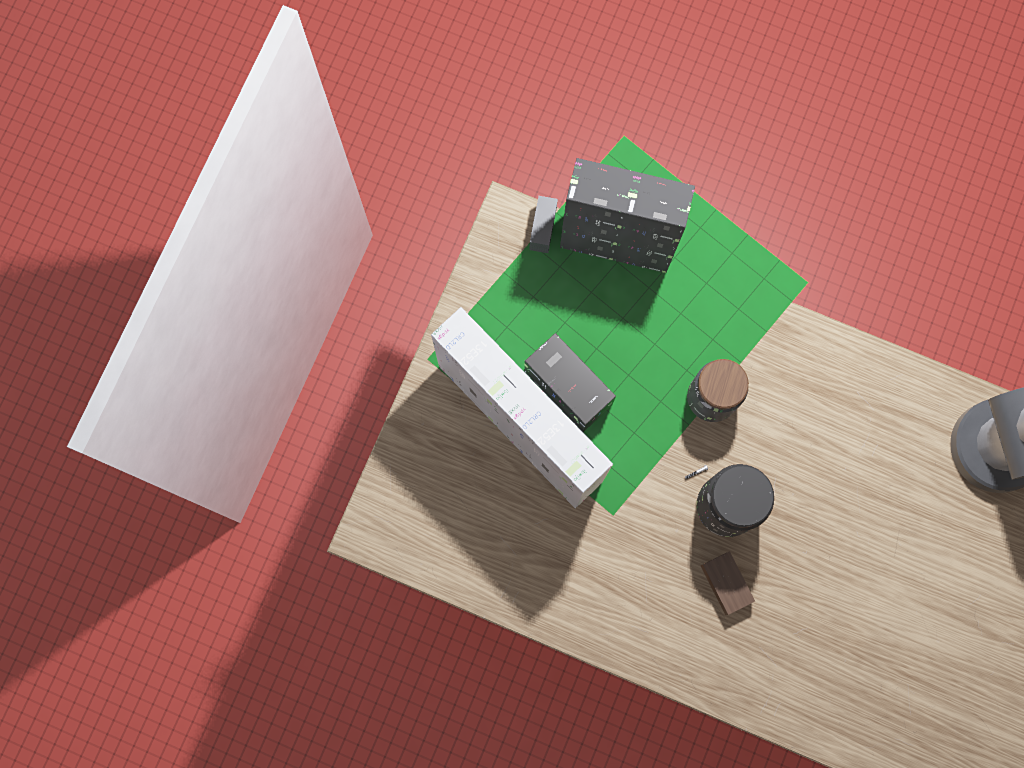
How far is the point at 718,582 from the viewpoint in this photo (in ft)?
6.207

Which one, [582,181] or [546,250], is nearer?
[582,181]

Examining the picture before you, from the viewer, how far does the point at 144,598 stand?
2.560 metres

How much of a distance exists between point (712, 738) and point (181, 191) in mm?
1470

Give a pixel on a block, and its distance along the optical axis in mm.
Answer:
(543, 224), 1973 mm

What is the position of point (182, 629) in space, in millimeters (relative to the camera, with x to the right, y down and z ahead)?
(-616, 459, 2550)

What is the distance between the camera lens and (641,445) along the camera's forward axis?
195.4 cm

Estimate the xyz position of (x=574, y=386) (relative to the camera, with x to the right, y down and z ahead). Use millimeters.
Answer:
(87, 3, 1893)

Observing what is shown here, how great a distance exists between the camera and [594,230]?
1888 mm

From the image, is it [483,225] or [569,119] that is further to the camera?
[569,119]

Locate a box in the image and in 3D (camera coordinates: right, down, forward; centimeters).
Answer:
(519, 408), at (1.0, 3.1, 175.2)

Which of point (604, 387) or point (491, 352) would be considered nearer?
point (491, 352)

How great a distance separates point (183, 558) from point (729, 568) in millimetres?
1147

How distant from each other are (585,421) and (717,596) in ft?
1.007

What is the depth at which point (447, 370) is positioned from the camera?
192.6 cm

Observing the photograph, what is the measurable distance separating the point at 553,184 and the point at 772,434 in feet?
3.068

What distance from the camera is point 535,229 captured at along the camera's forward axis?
197.1 centimetres

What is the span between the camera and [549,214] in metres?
1.975

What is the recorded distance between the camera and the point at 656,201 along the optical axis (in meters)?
1.787
